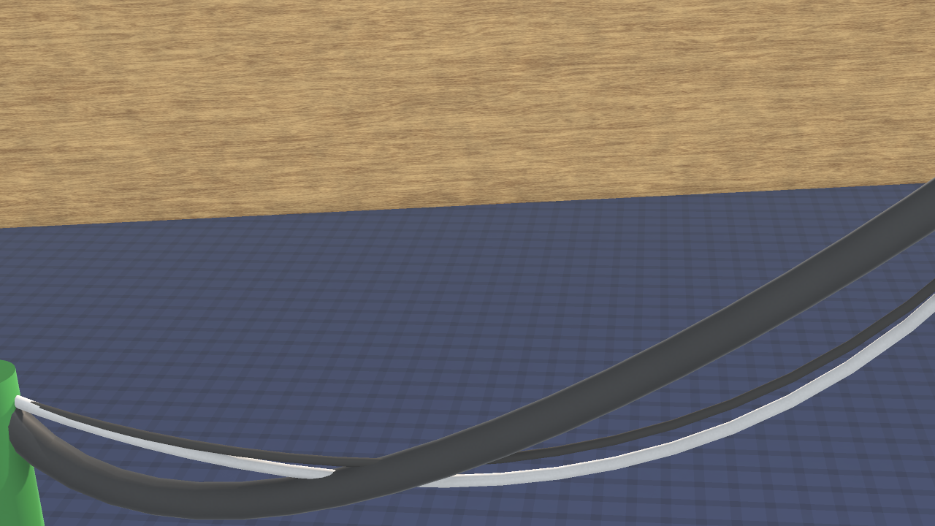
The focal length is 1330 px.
**Camera distance of the point at (254, 507)?**
about 1.4 feet

**Depth-wise, the point at (253, 523) or the point at (107, 473): which comes first?**
the point at (107, 473)

**The point at (800, 274): less than 3.1 feet from camera?**
yes

**Please report the distance between the lens and the point at (281, 420).**
about 8.1 feet

**How far away from the viewer does the point at (658, 403) sit?**
about 8.1 feet

**What distance is the point at (919, 416) from the camera at?**
about 7.9 feet

**What is the direct line distance between the point at (107, 473) and the point at (658, 403)?**
about 6.9 feet

**How far would I have to move to get from the point at (919, 416) to the point at (800, 274) in a straight line?**
about 7.1 feet

